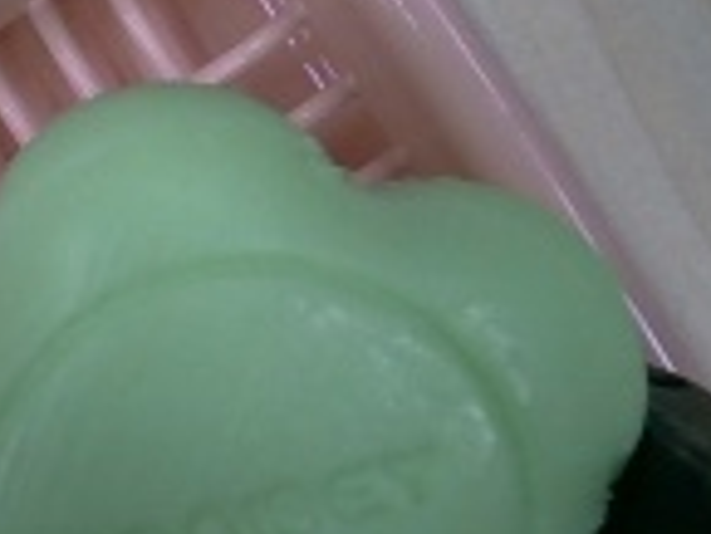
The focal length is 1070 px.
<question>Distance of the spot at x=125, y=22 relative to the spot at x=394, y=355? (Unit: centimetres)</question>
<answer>6.8 centimetres</answer>
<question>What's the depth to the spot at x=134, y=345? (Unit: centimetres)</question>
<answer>6.0 centimetres</answer>
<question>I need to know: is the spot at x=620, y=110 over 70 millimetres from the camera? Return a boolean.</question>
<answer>true</answer>
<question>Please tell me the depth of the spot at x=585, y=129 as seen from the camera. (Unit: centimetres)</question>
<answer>14.5 centimetres</answer>
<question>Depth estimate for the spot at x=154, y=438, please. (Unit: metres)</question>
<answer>0.060 metres</answer>
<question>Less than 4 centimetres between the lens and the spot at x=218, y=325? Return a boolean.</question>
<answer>false</answer>
